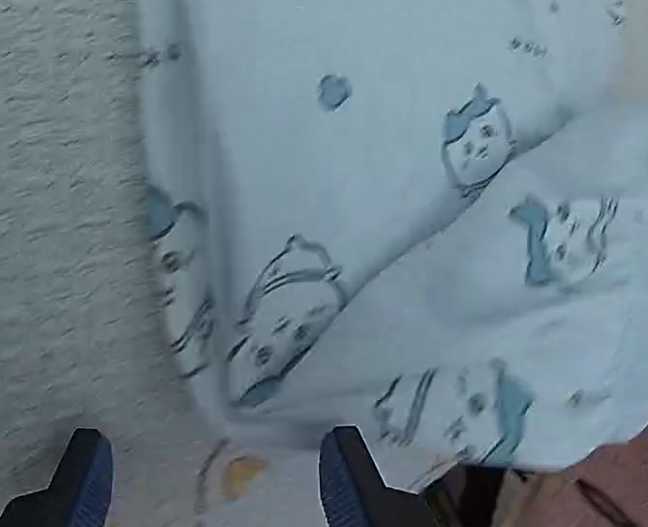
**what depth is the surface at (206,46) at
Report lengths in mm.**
around 104 mm

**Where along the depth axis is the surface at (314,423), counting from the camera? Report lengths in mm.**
around 135 mm

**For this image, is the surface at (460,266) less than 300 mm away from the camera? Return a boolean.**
true

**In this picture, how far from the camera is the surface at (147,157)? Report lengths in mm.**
around 108 mm

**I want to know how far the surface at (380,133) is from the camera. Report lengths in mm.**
around 139 mm

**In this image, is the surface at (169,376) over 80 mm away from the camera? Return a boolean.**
true

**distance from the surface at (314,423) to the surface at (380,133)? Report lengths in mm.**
around 70 mm

